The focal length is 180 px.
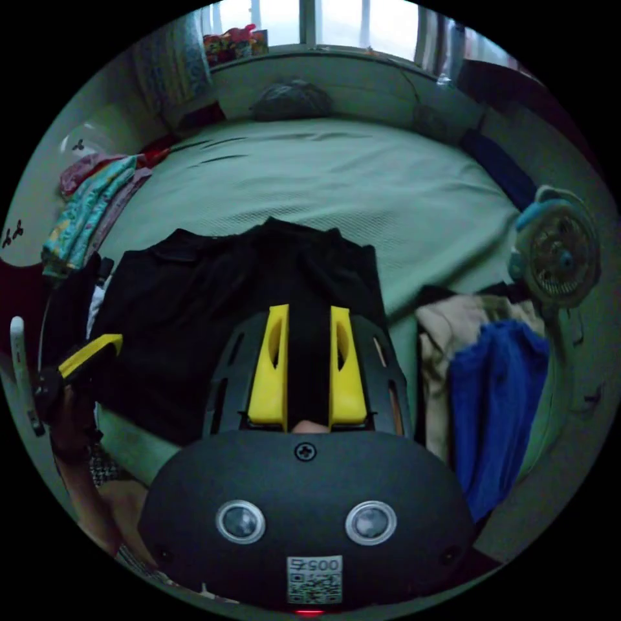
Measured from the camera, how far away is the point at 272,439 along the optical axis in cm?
4.7

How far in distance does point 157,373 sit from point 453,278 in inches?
18.00

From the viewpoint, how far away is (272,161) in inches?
14.89

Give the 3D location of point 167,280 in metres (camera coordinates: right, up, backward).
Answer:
(-0.227, 0.056, -0.229)

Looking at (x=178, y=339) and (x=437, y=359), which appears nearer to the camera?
(x=437, y=359)

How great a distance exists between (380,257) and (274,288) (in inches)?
6.48

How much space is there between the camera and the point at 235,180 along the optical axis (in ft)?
1.129

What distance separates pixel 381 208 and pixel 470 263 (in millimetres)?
189

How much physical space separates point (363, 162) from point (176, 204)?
0.507m

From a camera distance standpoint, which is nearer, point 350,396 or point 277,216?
point 350,396

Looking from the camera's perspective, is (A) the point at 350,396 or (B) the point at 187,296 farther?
(B) the point at 187,296

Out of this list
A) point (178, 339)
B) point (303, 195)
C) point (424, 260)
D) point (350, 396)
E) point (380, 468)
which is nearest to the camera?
point (380, 468)

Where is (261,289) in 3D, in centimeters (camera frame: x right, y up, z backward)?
(-6.5, 3.4, -22.8)

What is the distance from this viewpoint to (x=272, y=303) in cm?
22.3

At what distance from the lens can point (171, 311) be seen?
217mm

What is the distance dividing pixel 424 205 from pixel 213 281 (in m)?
0.431

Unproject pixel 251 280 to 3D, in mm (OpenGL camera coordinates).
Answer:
(-79, 47, -228)

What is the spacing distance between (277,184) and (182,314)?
32.2cm

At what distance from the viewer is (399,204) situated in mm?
299

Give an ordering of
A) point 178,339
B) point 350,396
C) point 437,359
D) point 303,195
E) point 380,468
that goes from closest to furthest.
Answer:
point 380,468 < point 350,396 < point 437,359 < point 178,339 < point 303,195

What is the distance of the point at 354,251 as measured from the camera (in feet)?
0.838

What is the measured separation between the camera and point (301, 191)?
1.032 feet

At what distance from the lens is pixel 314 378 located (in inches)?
7.68
